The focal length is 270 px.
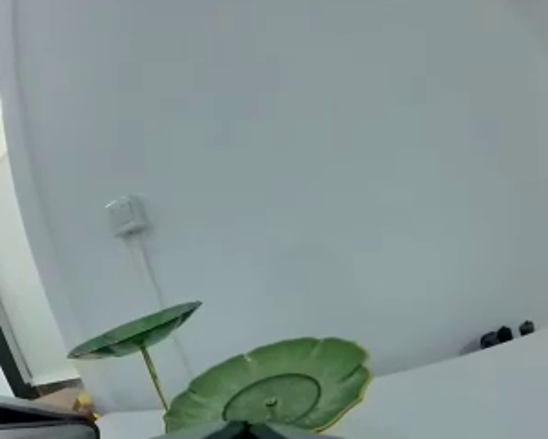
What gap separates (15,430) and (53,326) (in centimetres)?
132.3

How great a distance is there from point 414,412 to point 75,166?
37.25 inches

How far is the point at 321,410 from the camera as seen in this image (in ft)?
0.604

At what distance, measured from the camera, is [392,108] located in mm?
618

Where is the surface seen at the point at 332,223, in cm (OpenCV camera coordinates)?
(12.8, 0.6, 61.3)

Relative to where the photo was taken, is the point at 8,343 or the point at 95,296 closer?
the point at 95,296

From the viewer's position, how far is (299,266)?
2.008 ft

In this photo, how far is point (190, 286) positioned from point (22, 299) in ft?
3.741

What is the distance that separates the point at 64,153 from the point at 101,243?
0.292 metres

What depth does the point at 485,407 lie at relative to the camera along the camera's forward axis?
28.2cm

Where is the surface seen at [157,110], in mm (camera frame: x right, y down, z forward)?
(-281, -283, 658)

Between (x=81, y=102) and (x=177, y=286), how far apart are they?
59.7 cm

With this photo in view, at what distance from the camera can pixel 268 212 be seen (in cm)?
62.4

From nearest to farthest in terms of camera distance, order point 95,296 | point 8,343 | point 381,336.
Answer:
point 381,336
point 95,296
point 8,343

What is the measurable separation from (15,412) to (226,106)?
0.666m

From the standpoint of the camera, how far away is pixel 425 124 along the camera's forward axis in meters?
0.611

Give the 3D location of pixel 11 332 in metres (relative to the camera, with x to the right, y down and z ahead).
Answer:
(-1.437, 0.538, 1.029)

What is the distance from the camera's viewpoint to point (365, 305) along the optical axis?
59.6 centimetres

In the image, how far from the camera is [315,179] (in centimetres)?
62.1

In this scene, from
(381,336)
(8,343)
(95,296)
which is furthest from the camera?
(8,343)

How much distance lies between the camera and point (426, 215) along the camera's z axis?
0.599 meters

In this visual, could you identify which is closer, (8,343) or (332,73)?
(332,73)
